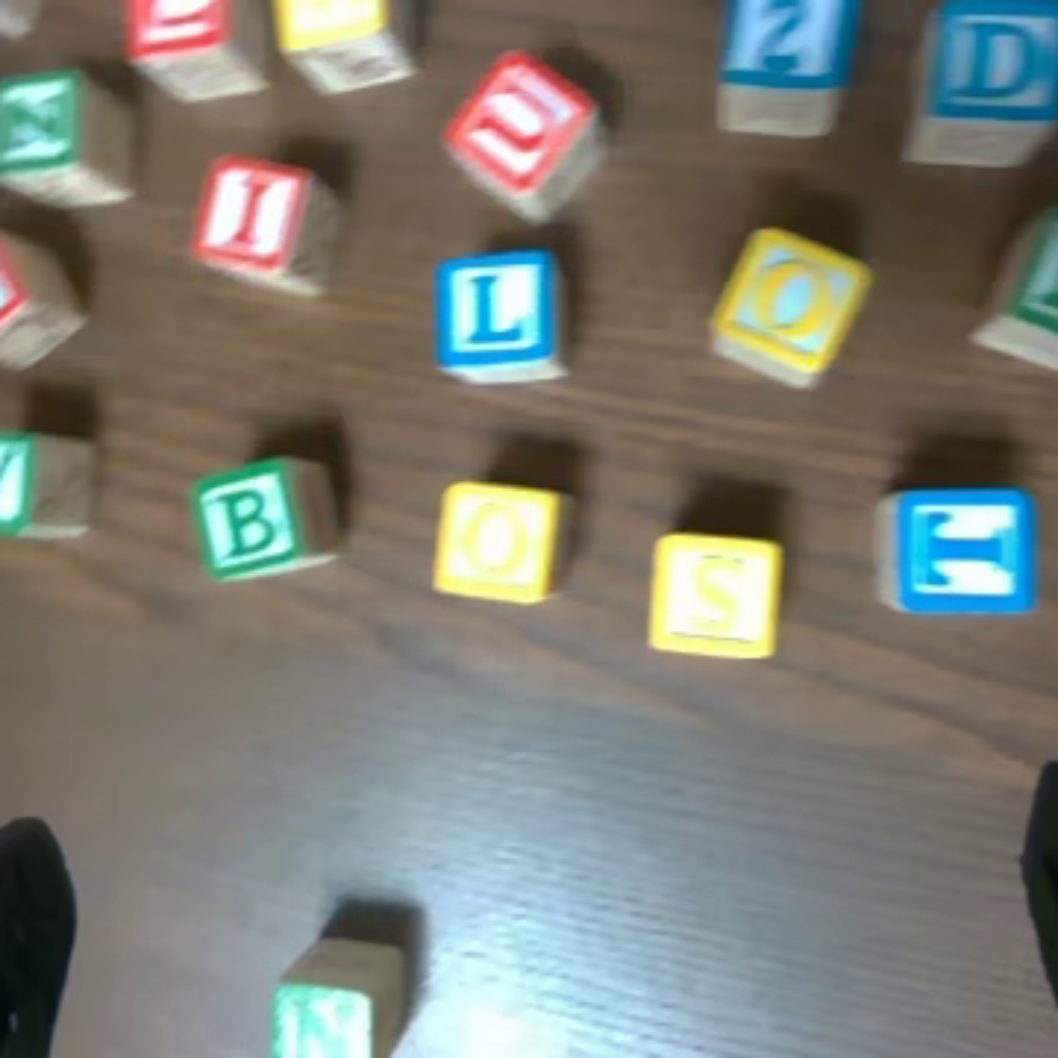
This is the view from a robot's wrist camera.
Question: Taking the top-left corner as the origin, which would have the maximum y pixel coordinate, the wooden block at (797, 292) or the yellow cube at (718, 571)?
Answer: the yellow cube

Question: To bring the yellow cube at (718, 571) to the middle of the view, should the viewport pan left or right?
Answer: right

